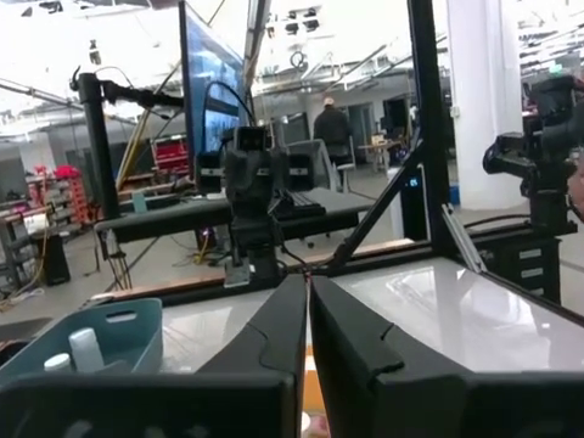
Q1. From the camera, how far is pixel (369, 264)?
A1. 0.64 meters.

Q2. From the camera, how far is pixel (509, 63)?
A2. 3.26 meters.

Q3. From the camera, how far is pixel (488, 63)?
A3. 3.24 meters.

Q4. From the camera, how far is pixel (124, 24)?
A4. 3.57 meters.

Q5. From the camera, how far is pixel (380, 258)?
A5. 0.65 meters.

